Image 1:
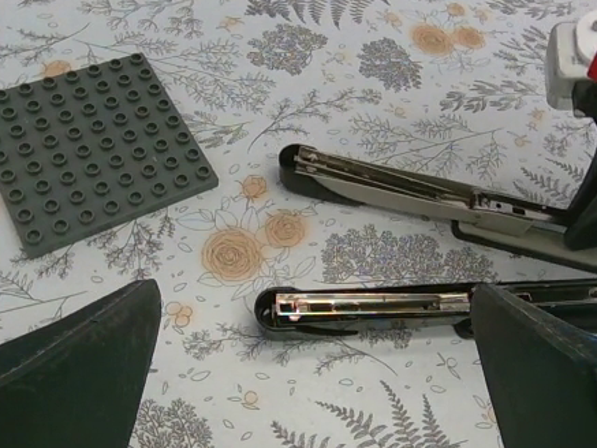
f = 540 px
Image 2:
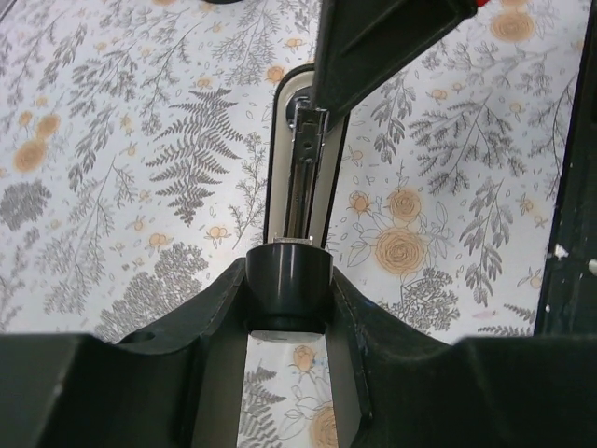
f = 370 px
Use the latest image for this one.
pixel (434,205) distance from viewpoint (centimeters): 31.1
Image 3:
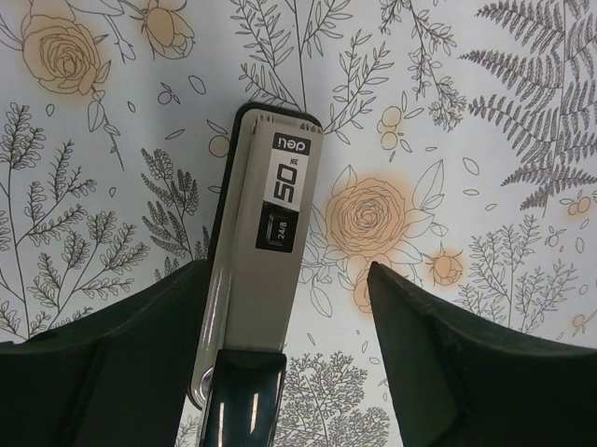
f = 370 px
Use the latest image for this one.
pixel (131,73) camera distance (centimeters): 13.9
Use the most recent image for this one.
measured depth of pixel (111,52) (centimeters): 13.6
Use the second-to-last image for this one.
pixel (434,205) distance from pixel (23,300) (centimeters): 39.3
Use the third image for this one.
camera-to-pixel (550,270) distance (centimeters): 20.8
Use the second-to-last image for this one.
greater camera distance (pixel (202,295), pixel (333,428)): pixel (333,428)
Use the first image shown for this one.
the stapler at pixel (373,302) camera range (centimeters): 32.7
